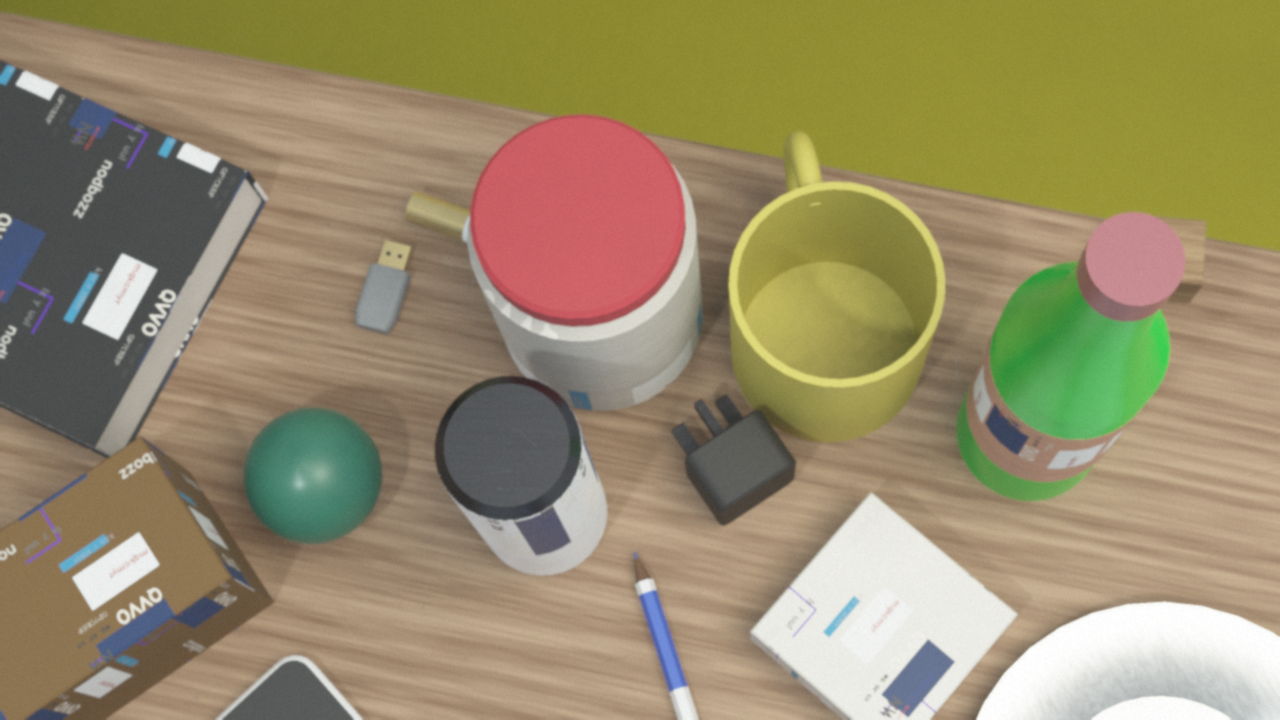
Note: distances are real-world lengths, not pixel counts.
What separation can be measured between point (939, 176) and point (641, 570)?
34.81 inches

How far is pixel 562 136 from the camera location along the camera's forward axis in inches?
27.72

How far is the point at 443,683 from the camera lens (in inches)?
30.98

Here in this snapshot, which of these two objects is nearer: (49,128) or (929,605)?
(929,605)

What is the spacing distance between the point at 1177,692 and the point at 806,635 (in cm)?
15.2

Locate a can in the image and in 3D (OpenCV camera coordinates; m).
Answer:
(522, 474), at (-0.042, 0.040, 0.671)

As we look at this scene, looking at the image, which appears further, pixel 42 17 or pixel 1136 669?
pixel 42 17

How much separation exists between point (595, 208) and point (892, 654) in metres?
0.22

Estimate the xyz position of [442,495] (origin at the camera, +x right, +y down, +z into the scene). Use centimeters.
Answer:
(-8.4, 5.8, 80.8)

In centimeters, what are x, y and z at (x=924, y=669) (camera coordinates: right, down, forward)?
(11.3, 12.3, 75.2)

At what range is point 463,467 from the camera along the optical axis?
67.3 centimetres

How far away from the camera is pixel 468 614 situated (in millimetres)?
794

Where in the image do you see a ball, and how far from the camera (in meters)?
(312,475), 0.756 meters

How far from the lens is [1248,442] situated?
2.609 feet

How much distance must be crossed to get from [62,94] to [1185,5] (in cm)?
109.3

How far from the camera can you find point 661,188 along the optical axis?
697mm

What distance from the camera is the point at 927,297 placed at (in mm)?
758

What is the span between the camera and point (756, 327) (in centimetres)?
81.6
